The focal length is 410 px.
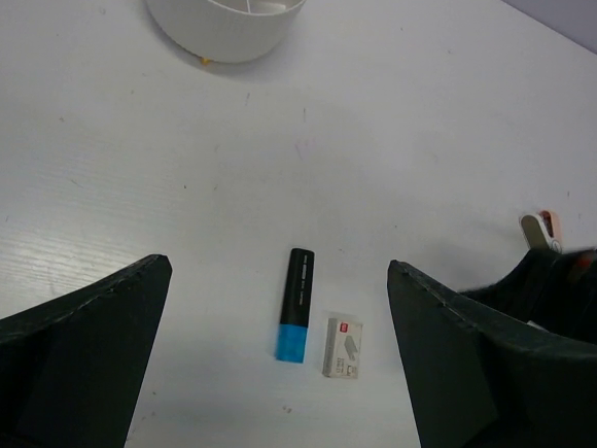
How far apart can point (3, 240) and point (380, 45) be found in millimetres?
452

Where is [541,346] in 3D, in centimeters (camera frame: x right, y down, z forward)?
(4.2, 2.1, 7.0)

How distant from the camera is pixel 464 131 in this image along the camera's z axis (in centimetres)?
53.6

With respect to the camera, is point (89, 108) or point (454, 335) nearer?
point (454, 335)

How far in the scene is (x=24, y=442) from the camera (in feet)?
0.242

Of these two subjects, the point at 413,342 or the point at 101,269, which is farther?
the point at 101,269

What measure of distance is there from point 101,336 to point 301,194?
1.072 ft

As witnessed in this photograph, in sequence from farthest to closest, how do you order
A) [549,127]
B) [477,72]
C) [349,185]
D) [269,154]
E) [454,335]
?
[549,127], [477,72], [349,185], [269,154], [454,335]

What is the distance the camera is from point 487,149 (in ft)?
1.800

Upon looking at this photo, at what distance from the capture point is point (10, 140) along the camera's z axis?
0.316 metres

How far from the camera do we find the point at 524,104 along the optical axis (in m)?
0.604

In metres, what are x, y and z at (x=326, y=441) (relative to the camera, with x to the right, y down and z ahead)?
(0.026, 0.202, 0.376)

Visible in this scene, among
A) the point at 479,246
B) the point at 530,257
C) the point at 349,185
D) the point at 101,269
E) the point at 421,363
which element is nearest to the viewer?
the point at 421,363

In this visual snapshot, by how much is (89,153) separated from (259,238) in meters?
0.166

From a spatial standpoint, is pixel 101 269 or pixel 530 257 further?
pixel 101 269

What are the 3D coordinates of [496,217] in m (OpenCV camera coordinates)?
(0.258, -0.008, 0.528)

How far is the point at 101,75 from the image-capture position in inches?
14.00

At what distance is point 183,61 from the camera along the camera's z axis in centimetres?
39.2

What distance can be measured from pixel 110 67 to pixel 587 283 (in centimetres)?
40.7

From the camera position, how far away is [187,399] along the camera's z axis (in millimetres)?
334

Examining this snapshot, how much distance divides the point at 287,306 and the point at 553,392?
326mm

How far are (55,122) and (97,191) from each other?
0.068 metres

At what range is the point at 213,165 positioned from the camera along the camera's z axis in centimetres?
38.3
